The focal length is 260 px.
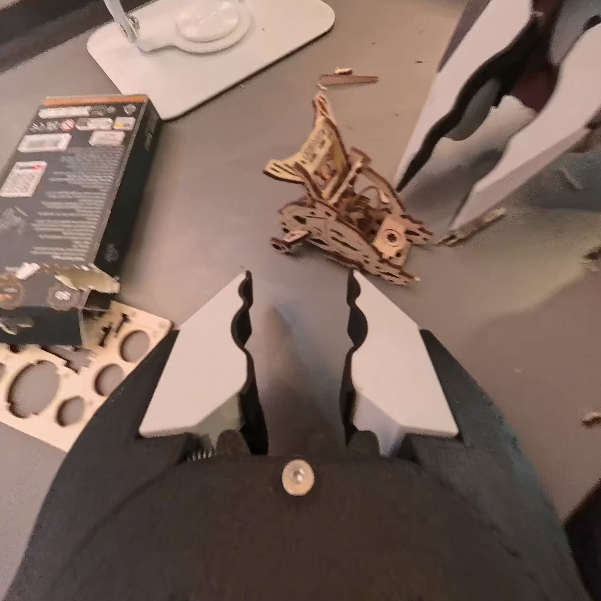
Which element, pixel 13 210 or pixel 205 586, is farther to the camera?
pixel 13 210

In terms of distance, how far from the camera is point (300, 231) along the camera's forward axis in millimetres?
167

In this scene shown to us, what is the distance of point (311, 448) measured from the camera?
0.488ft

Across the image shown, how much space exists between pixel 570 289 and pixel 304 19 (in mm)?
343

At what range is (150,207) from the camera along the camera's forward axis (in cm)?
20.5

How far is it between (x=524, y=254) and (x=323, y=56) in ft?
0.84

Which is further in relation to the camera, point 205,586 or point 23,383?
point 23,383

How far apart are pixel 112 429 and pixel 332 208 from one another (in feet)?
0.41

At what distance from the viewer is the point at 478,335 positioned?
163 millimetres

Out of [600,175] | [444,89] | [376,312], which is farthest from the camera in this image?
[600,175]

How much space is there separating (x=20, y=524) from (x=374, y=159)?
1.086ft

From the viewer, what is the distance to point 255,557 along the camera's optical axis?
0.04m

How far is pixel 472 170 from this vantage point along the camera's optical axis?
0.659ft

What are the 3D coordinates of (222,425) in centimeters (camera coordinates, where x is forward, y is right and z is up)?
(6.7, -2.0, -3.2)

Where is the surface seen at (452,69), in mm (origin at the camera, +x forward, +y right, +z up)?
(143, 85, 130)

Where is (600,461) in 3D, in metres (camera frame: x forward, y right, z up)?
(0.140, 0.163, -0.087)

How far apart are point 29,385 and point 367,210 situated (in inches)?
9.66

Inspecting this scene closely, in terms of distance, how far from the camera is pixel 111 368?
167 millimetres

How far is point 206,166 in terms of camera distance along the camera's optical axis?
216mm

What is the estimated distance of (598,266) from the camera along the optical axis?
172mm

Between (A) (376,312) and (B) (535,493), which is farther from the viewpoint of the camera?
(A) (376,312)

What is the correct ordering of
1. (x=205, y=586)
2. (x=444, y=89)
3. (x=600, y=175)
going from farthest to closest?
(x=600, y=175), (x=444, y=89), (x=205, y=586)

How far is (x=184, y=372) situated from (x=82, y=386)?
138mm
